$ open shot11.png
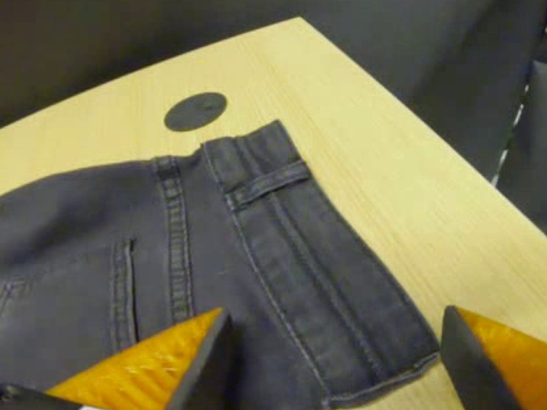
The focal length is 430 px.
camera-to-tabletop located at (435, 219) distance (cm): 19.6
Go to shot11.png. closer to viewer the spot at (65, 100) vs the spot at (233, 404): spot at (233, 404)
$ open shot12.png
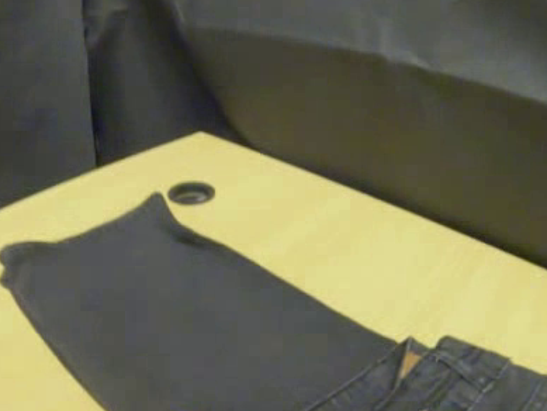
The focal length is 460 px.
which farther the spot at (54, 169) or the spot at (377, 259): spot at (54, 169)
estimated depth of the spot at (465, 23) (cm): 37.2
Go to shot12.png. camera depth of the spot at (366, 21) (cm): 43.4
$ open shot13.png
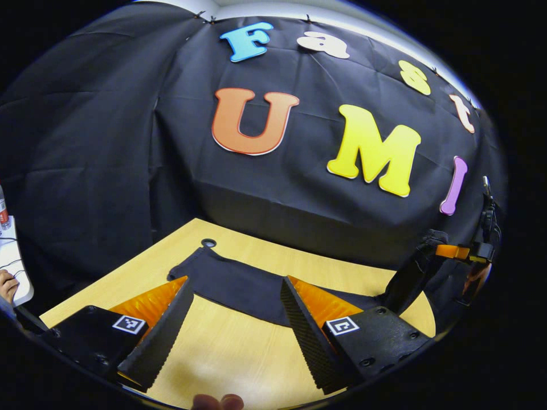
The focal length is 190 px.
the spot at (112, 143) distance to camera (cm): 45.6
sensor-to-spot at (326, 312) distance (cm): 8.9
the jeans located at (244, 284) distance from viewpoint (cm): 42.9
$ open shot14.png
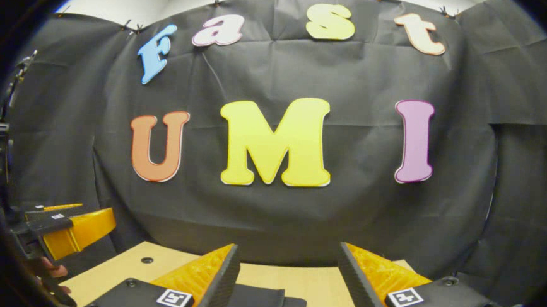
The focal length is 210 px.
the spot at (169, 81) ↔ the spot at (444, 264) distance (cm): 144.6
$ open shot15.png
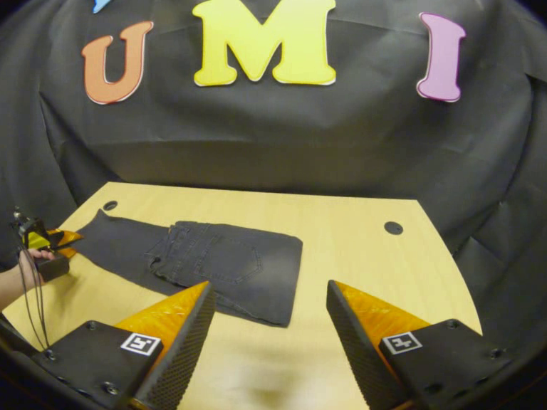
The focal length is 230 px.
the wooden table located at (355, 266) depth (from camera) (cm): 45.4
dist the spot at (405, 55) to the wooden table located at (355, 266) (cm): 59.2
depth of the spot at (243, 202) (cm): 66.0
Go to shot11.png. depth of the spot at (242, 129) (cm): 29.5
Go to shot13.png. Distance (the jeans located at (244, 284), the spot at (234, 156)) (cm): 49.2
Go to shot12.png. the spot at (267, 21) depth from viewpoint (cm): 50.3
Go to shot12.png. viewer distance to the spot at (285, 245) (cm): 43.7
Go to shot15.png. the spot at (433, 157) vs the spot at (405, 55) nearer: spot at (405, 55)
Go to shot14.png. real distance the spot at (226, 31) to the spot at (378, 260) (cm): 94.4
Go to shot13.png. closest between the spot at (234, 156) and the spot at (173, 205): spot at (234, 156)
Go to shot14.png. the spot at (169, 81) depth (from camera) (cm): 71.0
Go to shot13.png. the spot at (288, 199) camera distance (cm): 64.8
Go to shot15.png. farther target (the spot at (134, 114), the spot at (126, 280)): spot at (134, 114)
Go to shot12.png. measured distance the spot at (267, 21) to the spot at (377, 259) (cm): 33.9
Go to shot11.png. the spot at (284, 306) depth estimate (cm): 17.7
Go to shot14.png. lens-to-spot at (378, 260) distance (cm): 10.1
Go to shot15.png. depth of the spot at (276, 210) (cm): 62.7
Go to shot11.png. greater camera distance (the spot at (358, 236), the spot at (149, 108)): spot at (149, 108)
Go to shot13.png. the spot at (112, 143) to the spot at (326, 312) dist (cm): 81.1
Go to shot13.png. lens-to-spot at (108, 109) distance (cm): 37.1
